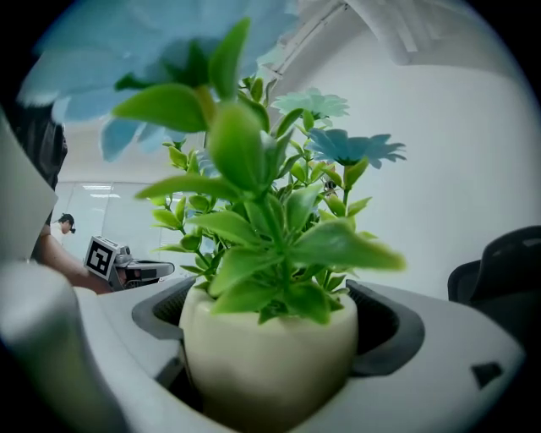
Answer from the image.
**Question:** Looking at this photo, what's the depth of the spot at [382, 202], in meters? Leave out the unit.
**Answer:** 0.464

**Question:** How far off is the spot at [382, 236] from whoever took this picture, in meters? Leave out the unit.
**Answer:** 0.455

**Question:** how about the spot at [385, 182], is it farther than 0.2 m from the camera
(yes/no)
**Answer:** yes

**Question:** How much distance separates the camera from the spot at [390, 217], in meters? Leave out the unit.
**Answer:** 0.432

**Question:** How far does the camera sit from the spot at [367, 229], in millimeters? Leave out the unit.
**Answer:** 521

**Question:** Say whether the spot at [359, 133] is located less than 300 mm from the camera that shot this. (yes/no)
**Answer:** no

